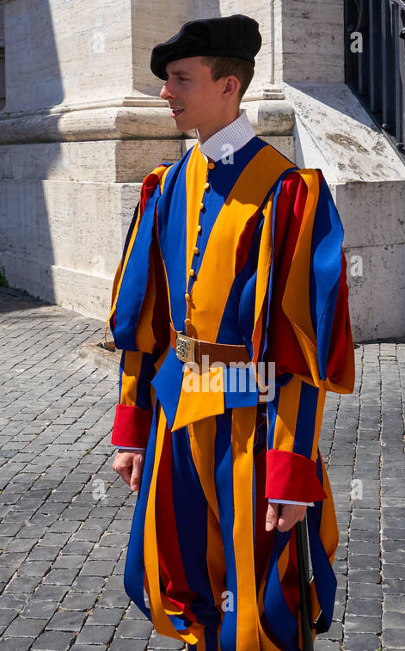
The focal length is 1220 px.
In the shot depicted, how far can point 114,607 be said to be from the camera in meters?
4.40

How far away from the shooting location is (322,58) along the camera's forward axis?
32.9ft

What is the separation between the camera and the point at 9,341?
996 centimetres

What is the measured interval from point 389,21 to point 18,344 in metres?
3.87

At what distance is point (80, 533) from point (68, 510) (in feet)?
1.14

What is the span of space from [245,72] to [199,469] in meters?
0.96

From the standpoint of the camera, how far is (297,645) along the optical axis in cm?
281

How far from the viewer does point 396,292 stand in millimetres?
9430

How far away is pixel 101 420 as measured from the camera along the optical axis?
721 centimetres

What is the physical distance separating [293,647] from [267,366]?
0.66 metres

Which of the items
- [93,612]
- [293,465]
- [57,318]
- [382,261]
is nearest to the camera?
[293,465]

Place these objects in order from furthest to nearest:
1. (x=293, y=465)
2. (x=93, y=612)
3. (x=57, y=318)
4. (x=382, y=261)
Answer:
(x=57, y=318) → (x=382, y=261) → (x=93, y=612) → (x=293, y=465)

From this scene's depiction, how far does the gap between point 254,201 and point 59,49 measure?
1008cm

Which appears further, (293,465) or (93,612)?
(93,612)

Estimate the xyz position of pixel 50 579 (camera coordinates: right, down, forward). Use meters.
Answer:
(-0.60, 0.99, 4.71)

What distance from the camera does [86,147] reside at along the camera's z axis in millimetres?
10863

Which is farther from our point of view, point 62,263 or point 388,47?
point 62,263

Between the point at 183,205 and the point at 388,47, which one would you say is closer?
the point at 183,205

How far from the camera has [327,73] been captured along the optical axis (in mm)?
10073

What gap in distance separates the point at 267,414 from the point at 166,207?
588 mm

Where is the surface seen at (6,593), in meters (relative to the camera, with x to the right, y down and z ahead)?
(-0.74, 1.01, 4.56)

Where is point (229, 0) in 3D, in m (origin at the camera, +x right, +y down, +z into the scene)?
(0.23, -2.72, 10.46)

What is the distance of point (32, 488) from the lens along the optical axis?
19.5 feet
